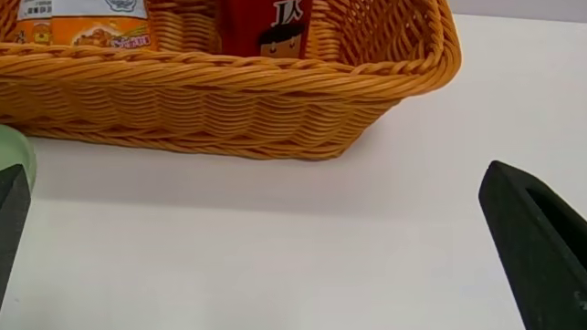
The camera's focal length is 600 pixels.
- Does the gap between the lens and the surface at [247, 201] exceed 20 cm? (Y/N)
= Y.
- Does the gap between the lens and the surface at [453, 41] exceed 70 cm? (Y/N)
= N.
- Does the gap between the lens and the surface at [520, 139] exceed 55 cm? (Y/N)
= N.
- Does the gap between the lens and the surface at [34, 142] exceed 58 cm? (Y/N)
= N.
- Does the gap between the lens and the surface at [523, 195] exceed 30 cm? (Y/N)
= N.
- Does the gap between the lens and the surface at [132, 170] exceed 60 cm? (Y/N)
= N.
